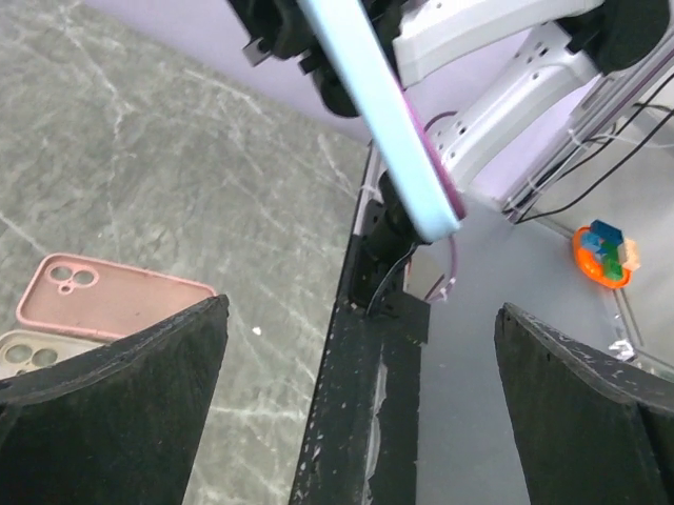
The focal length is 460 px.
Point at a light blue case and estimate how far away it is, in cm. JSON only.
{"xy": [338, 20], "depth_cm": 11.3}
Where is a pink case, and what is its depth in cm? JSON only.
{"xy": [96, 299], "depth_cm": 40.3}
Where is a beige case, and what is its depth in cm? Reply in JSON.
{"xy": [24, 351], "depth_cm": 35.2}
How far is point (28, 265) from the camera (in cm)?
39.7
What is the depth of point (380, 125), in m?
0.12
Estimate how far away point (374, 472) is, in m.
0.42
